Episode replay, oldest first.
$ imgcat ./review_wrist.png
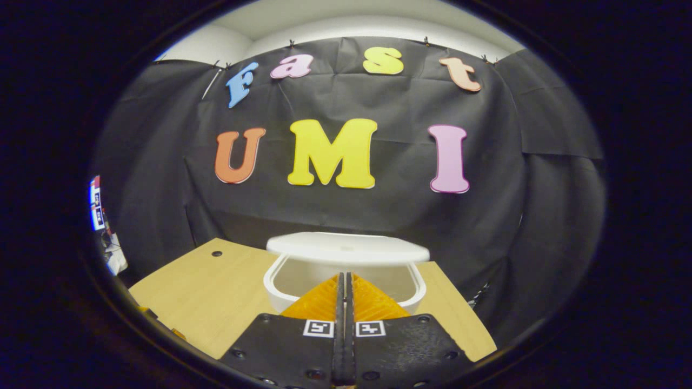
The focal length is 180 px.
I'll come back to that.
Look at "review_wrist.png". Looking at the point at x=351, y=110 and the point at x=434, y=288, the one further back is the point at x=351, y=110.
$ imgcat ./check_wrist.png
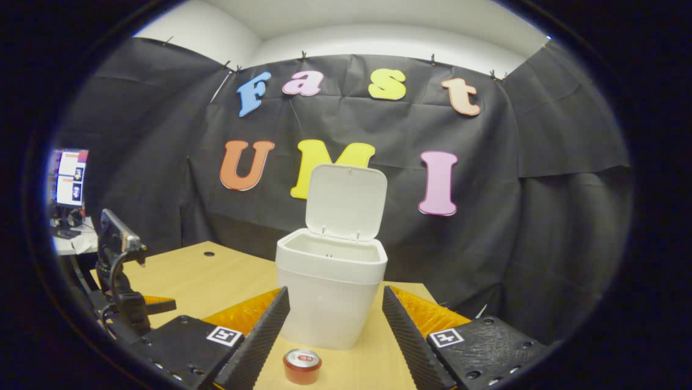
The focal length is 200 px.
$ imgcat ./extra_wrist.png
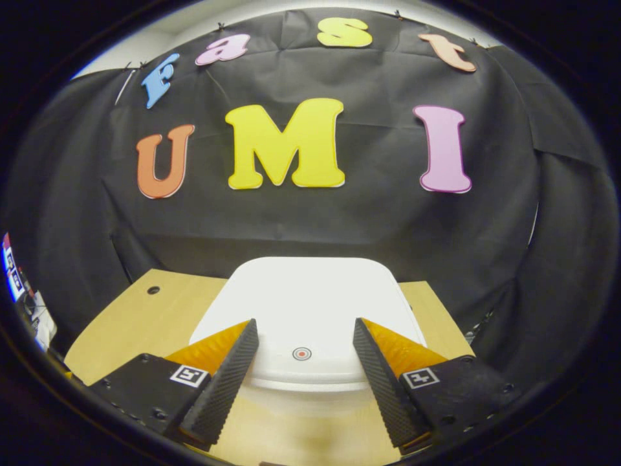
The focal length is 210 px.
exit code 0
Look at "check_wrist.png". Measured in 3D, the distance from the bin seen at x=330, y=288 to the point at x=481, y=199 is 77.1 cm.
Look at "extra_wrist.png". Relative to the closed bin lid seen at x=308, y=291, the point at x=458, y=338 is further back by 17.1 cm.
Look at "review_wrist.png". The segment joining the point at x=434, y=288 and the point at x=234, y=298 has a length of 70.1 cm.
